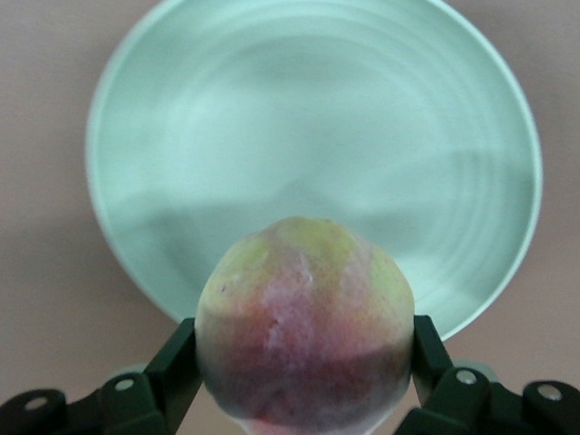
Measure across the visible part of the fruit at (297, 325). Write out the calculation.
True size ≈ 7.0 cm
Edges: (196, 325), (412, 325)
Size in the image = 412 - 196 = 216 px
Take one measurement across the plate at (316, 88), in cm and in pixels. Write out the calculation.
True size ≈ 21.9 cm
Edges: (88, 128), (540, 160)
Size in the image = √((540 - 88)² + (160 - 128)²) = 453 px
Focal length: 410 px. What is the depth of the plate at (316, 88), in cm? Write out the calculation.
Depth = focal length · true size / size in the image = 410 · 21.9 / 453 = 19.8 cm
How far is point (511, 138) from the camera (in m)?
0.20
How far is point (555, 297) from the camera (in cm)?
24.6
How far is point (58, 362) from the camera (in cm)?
30.2
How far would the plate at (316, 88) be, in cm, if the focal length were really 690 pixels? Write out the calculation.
Depth = focal length · true size / size in the image = 690 · 21.9 / 453 = 33.4 cm
